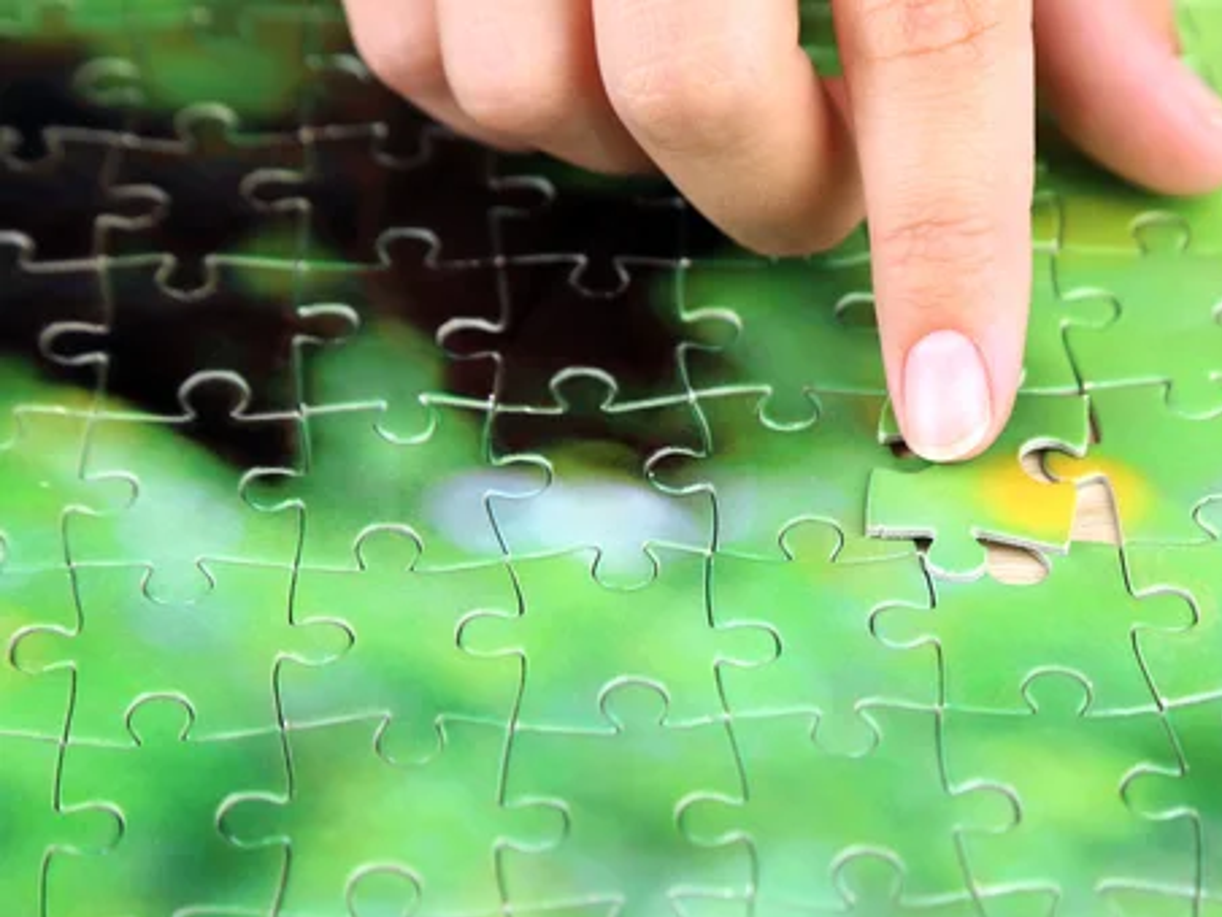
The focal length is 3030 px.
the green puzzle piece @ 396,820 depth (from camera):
23 centimeters
